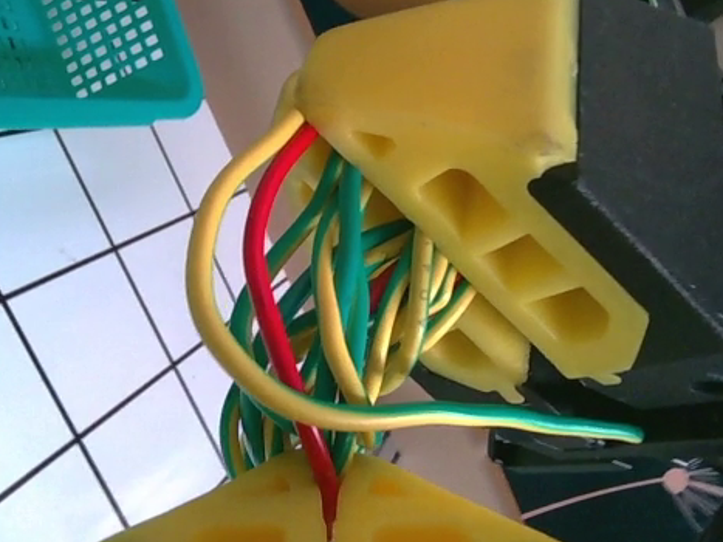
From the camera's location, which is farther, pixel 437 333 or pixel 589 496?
pixel 589 496

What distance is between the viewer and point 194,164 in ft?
1.819

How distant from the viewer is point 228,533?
0.071 metres

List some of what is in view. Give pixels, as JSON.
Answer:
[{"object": "red cable", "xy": [270, 302]}]

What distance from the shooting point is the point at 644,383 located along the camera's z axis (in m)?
0.094

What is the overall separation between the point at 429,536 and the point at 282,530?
0.017 meters

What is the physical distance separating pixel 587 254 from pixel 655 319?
1.3 centimetres

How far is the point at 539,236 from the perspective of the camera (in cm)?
8.2

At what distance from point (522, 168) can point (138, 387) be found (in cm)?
41.1

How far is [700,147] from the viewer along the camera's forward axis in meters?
0.090

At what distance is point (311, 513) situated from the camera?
0.073 meters

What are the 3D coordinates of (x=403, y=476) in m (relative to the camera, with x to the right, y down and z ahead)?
(0.006, 0.028, 0.084)

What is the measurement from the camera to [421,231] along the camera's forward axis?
9.1 cm

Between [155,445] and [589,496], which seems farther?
[589,496]

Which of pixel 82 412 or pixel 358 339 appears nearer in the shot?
pixel 358 339

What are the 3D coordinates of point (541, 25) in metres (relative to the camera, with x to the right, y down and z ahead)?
(0.024, -0.033, 0.083)

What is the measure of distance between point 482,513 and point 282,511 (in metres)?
0.024

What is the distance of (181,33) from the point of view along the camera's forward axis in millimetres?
420
